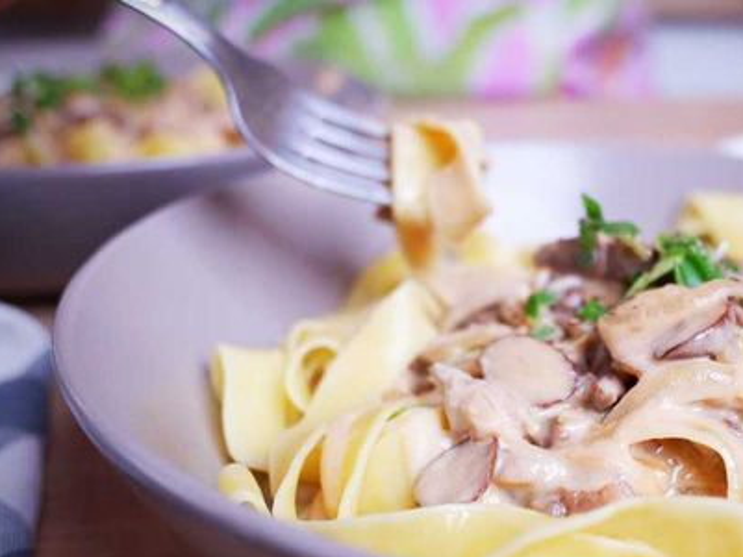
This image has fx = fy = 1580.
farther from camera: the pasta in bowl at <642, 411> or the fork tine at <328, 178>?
the fork tine

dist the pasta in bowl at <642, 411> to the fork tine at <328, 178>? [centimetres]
10.5 cm

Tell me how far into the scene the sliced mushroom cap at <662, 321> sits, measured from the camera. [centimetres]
32.3 cm

